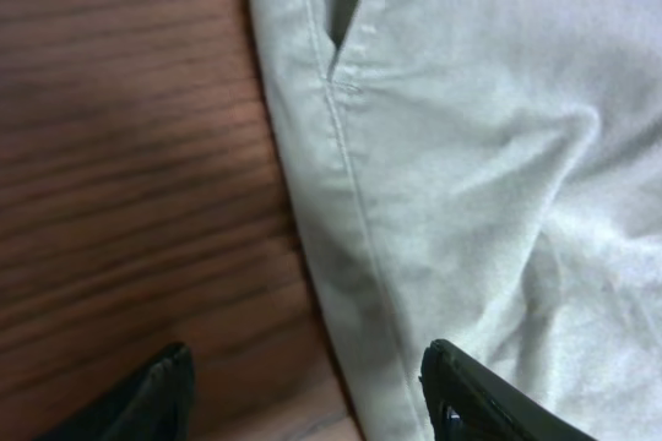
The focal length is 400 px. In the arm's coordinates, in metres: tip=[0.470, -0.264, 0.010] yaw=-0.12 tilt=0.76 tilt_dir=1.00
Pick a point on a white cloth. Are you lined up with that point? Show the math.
White cloth: at (487, 132)
Going straight down, the gripper lands at: (285, 355)
Gap right in the image ≈ 0.073 m
Gap up in the image ≈ 0.074 m
Image right, in the arm's axes = (cos(yaw), sin(yaw)) = (cos(-0.12), sin(-0.12)) = (0.993, -0.120)
Image up, in the arm's axes = (-sin(yaw), cos(yaw)) = (0.120, 0.993)
Move = gap right × image right + gap up × image up = 0.073 × (0.993, -0.120) + 0.074 × (0.120, 0.993) = (0.081, 0.065) m
Target = tip + move = (0.470, -0.264) + (0.081, 0.065) = (0.551, -0.199) m
Distance to move = √(0.081² + 0.065²) = 0.104 m
Lined up (within 0.02 m)? 0.104 ≥ 0.02, so no
